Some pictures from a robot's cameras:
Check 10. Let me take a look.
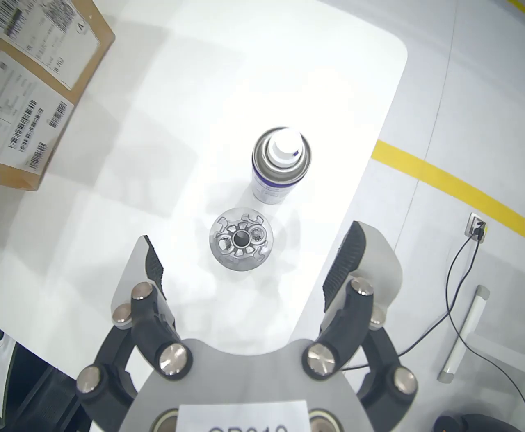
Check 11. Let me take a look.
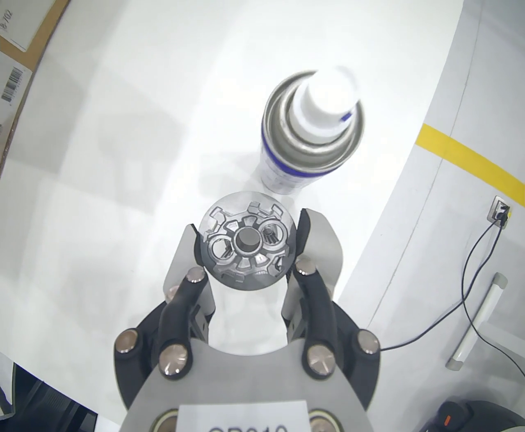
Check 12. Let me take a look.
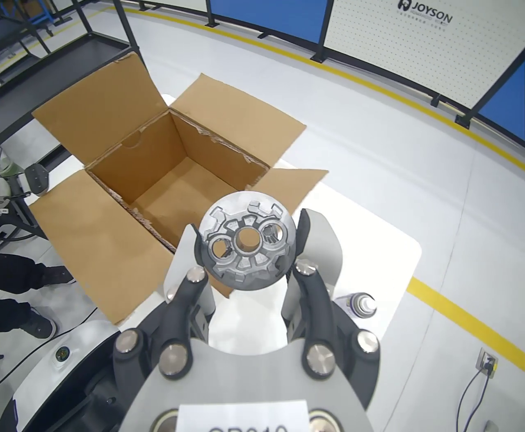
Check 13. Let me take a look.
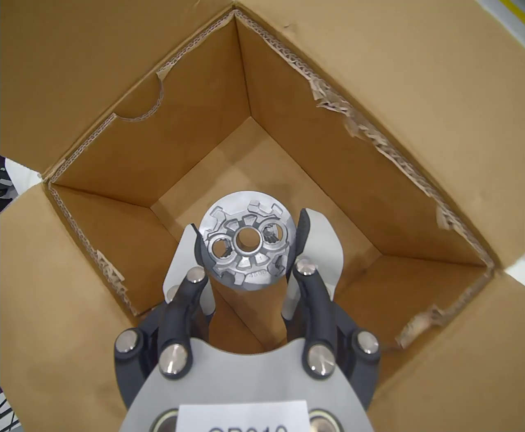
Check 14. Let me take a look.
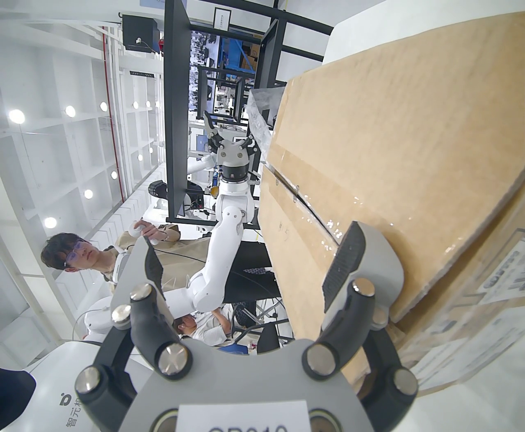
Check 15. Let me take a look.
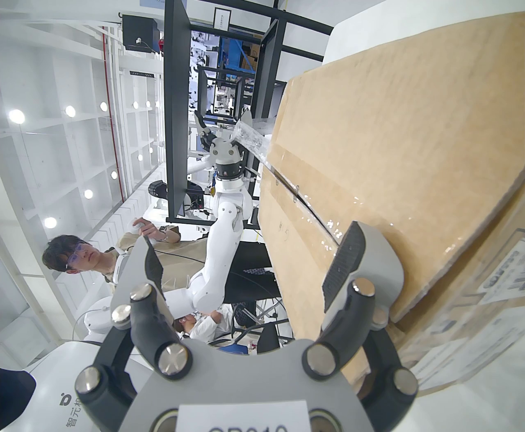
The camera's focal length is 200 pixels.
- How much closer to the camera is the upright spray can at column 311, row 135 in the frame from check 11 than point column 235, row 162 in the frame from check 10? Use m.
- 0.172 meters
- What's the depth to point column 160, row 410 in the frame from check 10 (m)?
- 0.047 meters
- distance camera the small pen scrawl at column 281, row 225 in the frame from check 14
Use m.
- 0.248 meters
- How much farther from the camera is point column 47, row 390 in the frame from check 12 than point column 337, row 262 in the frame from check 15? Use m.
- 0.481 meters
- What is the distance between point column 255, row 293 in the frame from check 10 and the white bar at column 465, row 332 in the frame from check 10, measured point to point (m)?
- 1.146 meters
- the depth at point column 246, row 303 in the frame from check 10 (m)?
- 0.235 meters
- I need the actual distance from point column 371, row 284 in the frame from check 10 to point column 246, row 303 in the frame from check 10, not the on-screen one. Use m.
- 0.183 meters
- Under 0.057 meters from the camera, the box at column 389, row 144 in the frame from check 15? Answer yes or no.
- No
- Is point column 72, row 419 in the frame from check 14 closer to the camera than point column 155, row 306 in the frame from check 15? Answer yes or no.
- No
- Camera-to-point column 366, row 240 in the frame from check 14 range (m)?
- 0.082 meters
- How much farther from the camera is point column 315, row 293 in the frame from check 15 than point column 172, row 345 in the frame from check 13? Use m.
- 0.101 meters
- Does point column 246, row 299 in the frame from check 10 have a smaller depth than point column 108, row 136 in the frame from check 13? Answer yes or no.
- No
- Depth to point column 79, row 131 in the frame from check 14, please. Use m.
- 3.788 meters
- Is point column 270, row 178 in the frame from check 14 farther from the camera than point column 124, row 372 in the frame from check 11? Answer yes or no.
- Yes
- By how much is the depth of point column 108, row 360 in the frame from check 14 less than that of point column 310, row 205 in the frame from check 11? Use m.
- 0.110 meters
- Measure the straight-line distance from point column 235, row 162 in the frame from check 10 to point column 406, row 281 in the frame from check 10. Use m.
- 0.956 meters
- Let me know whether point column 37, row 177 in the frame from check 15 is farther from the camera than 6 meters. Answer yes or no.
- No
